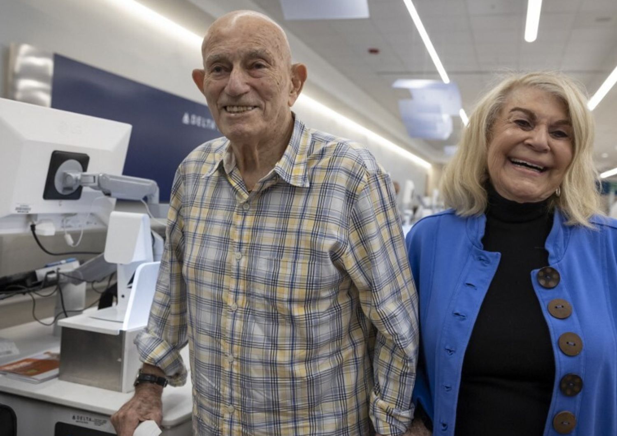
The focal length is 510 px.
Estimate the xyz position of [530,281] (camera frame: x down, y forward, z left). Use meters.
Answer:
(0.14, 1.11, -0.48)

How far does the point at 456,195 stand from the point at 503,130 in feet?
0.63

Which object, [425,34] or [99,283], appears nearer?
[99,283]

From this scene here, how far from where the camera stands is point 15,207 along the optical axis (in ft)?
5.17

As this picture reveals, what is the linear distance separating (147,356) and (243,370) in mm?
322

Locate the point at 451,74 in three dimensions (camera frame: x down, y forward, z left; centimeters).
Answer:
(-203, 724, -202)

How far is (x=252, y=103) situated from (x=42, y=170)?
936mm

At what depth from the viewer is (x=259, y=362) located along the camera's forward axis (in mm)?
1076

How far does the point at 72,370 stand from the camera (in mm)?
1575

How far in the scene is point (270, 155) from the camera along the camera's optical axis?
3.81ft

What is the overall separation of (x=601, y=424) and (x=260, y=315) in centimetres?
75

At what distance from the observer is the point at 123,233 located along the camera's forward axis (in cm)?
163

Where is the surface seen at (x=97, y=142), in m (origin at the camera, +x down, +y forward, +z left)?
(-0.28, 1.86, 0.77)

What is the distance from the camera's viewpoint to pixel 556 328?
105 centimetres

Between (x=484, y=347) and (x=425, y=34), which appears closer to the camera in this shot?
(x=484, y=347)

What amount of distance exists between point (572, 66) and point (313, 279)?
679 centimetres

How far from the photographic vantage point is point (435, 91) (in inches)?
218

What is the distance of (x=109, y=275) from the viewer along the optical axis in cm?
231

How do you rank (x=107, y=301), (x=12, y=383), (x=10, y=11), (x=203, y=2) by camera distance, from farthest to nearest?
(x=203, y=2) → (x=10, y=11) → (x=107, y=301) → (x=12, y=383)

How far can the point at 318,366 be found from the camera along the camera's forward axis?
3.52ft

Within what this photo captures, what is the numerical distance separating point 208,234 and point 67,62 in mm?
2561

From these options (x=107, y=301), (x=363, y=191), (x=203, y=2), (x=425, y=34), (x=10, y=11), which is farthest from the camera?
(x=425, y=34)

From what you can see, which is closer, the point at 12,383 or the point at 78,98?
the point at 12,383
